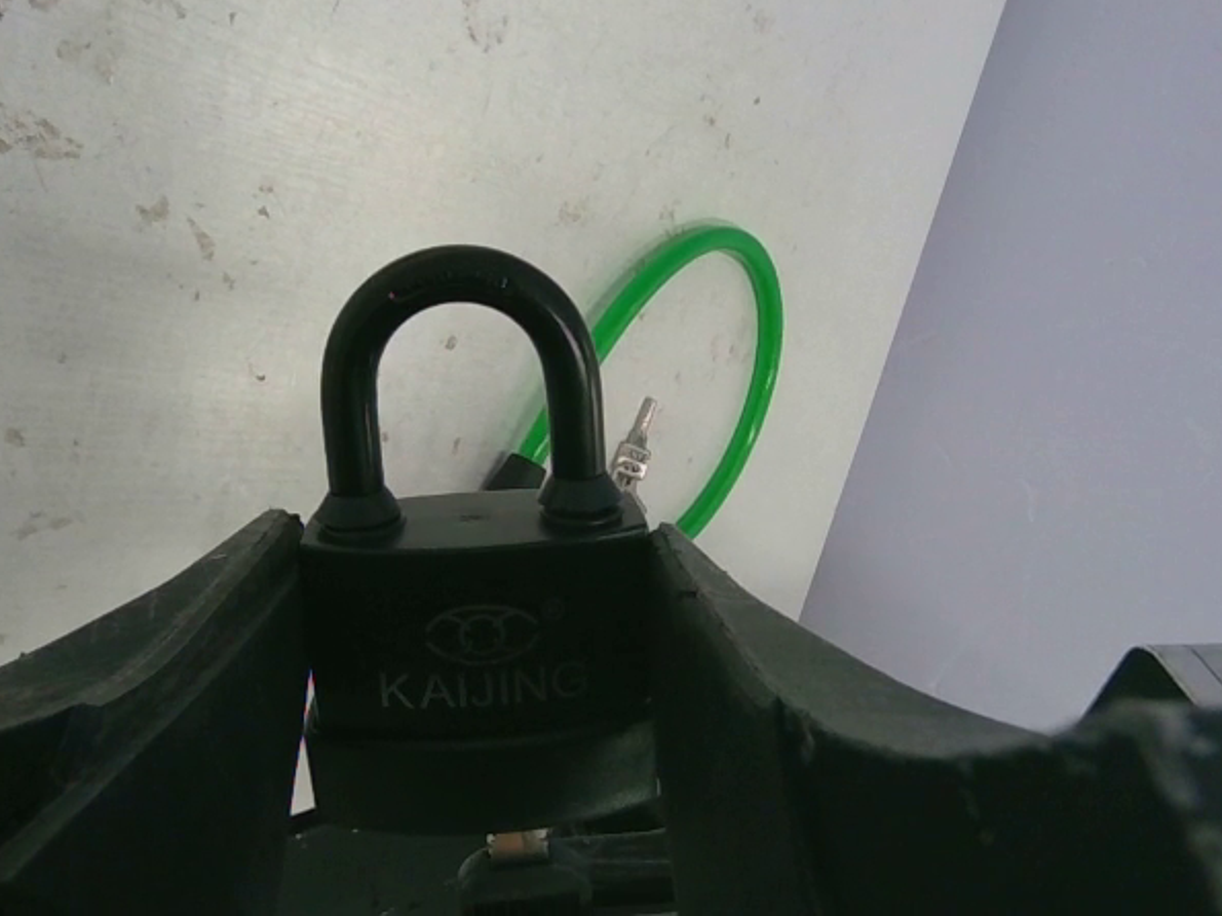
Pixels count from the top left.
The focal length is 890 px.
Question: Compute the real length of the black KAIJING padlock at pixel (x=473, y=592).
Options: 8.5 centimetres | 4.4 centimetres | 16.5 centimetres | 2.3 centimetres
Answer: 8.5 centimetres

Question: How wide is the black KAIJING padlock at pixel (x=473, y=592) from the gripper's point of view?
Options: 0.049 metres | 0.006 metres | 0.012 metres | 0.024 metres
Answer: 0.049 metres

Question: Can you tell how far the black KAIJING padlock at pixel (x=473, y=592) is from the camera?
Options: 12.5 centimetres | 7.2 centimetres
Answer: 12.5 centimetres

